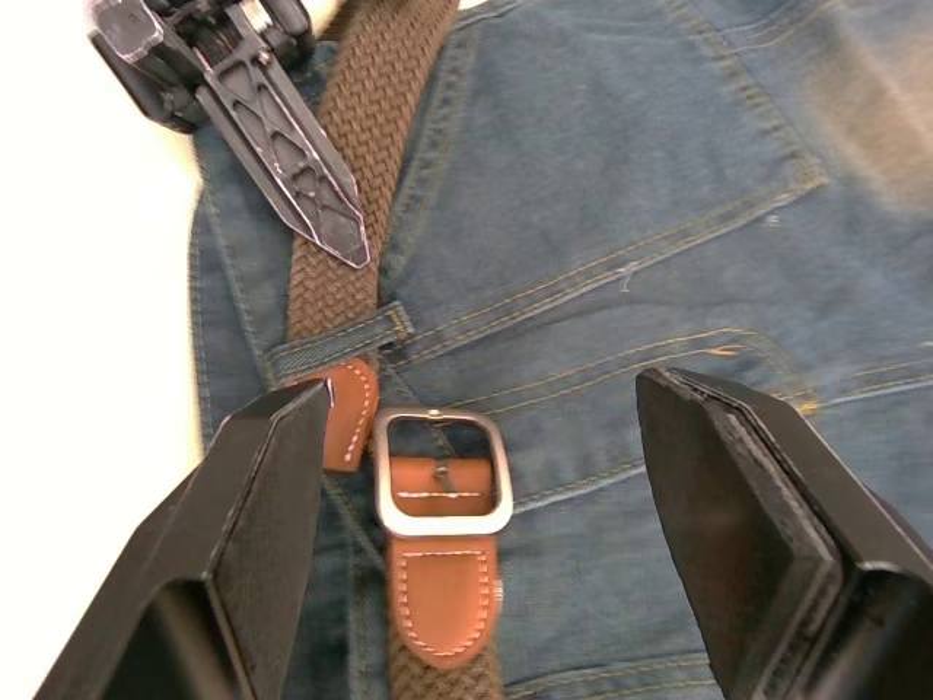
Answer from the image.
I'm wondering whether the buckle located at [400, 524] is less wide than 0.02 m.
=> No
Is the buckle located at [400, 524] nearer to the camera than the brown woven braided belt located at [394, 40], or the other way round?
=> buckle
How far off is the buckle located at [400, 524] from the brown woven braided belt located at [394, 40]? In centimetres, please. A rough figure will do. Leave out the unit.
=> 17
